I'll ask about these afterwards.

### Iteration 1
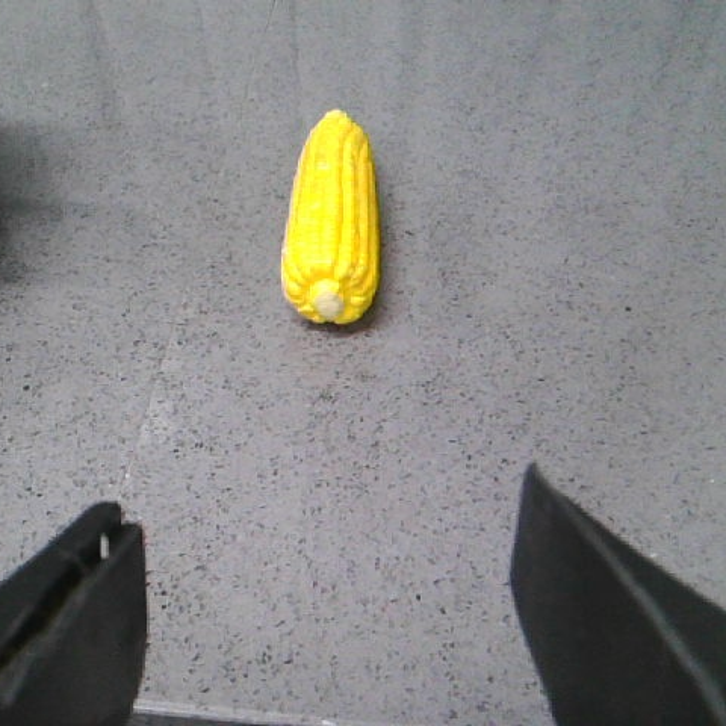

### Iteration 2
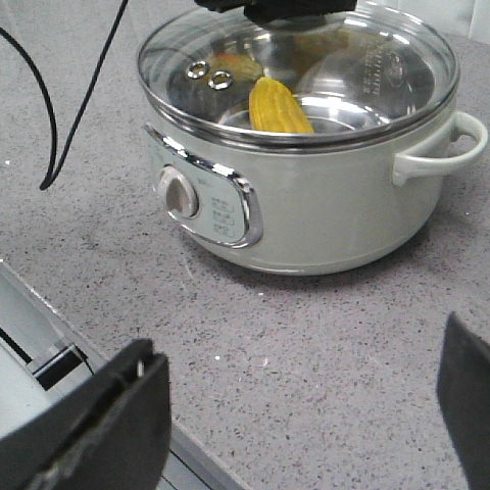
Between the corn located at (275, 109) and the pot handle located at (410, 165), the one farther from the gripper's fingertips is the corn.
